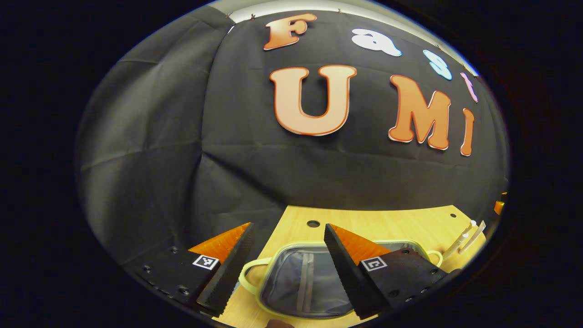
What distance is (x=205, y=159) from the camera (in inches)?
22.88

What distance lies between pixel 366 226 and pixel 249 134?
26.22 inches

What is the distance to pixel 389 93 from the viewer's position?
1.264 ft

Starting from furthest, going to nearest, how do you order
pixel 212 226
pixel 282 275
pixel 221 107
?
pixel 212 226, pixel 221 107, pixel 282 275

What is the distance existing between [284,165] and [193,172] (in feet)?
1.341

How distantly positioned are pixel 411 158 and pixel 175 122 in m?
0.968

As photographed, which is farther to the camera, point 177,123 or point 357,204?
point 357,204

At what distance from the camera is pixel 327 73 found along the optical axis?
40.9 centimetres

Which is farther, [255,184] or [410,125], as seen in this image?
[255,184]

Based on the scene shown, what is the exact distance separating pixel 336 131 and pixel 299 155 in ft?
0.591

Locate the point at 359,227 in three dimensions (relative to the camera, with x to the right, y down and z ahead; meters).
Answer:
(0.288, 0.292, 0.524)

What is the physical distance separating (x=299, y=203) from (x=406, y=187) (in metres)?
0.541

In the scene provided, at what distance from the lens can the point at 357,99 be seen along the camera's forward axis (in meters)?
0.429

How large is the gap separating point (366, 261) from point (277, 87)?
1.937 feet

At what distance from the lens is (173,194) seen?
16.87 inches

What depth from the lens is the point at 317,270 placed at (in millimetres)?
289

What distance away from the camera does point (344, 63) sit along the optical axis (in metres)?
0.382

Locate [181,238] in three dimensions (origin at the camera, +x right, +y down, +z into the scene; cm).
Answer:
(-48.2, 35.6, 42.7)

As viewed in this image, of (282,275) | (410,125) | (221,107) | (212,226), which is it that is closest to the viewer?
(282,275)

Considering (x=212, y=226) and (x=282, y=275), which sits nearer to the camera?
(x=282, y=275)

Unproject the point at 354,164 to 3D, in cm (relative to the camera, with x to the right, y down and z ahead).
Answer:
(25.1, -1.1, 54.1)

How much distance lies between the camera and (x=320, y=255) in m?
0.343

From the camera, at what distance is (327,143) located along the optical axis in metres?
0.531
